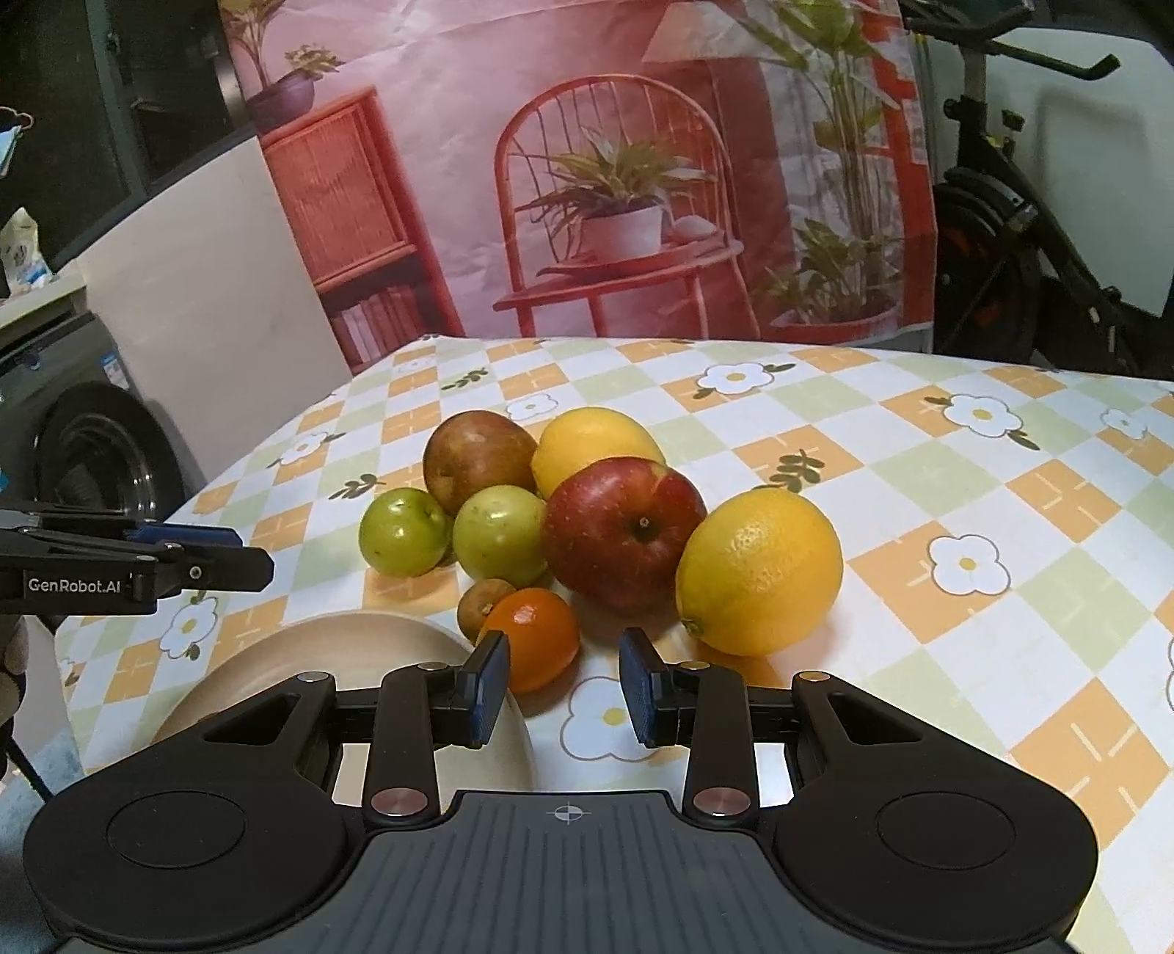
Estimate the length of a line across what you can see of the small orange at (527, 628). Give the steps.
True size ~ 3.5 cm
Edges: (507, 595), (557, 676)
Apparent size = sqrt((557 - 507)**2 + (676 - 595)**2) = 95 px
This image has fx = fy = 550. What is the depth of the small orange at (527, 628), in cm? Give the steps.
Distance = focal length * true size / apparent size = 550 * 3.5 / 95 = 20.3 cm
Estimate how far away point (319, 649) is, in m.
0.23
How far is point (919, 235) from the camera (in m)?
0.88
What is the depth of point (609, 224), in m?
0.83
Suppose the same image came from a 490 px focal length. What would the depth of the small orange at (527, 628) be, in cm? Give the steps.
Distance = focal length * true size / apparent size = 490 * 3.5 / 95 = 18.1 cm
